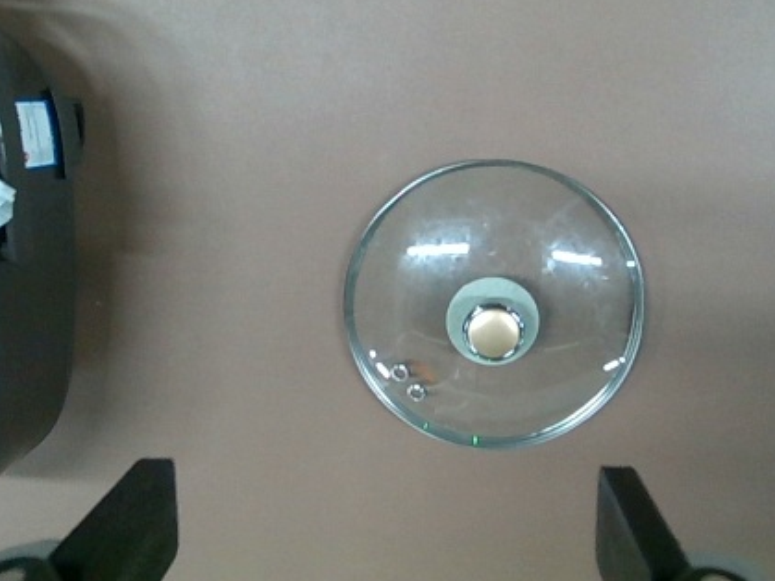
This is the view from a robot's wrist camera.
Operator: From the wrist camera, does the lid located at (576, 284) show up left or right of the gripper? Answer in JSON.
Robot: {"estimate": "right"}
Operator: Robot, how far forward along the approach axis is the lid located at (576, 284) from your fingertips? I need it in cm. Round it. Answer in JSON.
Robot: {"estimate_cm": 41}
